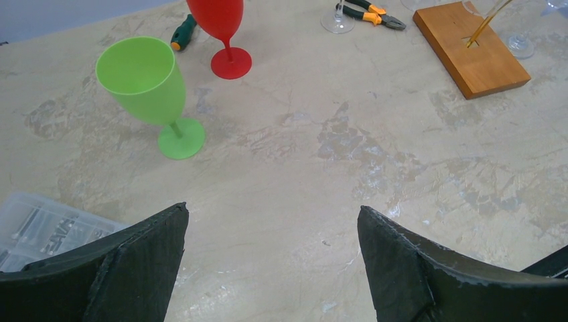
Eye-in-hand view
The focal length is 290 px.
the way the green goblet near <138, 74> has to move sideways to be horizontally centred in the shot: right.
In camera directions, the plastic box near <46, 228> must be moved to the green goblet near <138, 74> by 142 millimetres right, 199 millimetres up and 29 millimetres back.
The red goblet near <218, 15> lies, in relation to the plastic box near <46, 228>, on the right side of it in the image.
